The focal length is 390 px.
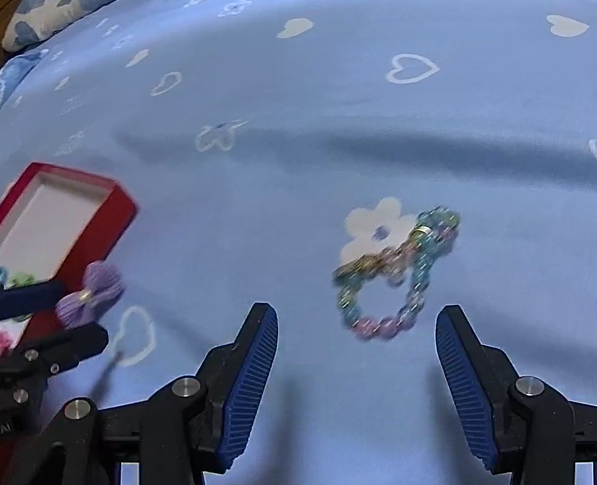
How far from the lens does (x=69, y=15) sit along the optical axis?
2.891ft

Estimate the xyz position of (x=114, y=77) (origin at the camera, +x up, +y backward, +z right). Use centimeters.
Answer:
(21.3, -44.5, -25.5)

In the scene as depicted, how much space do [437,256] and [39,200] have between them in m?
0.389

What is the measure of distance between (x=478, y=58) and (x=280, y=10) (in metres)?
0.238

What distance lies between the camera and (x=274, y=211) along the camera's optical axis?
213 millimetres

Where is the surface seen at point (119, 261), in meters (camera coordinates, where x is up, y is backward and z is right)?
(-0.014, -0.243, -0.122)

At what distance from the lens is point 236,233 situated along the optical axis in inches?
8.47

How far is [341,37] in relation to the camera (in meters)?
0.292

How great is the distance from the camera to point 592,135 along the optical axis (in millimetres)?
159

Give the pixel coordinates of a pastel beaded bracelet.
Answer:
[373, 330]

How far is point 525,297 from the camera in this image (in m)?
0.137

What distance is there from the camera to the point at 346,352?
0.517 feet

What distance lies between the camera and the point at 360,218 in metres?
0.191

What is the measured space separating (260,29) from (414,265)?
30.9 cm

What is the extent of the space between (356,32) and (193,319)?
25.7 cm

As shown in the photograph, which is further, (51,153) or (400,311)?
(51,153)

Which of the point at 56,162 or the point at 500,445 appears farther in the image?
the point at 56,162

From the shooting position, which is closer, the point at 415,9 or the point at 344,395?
the point at 344,395
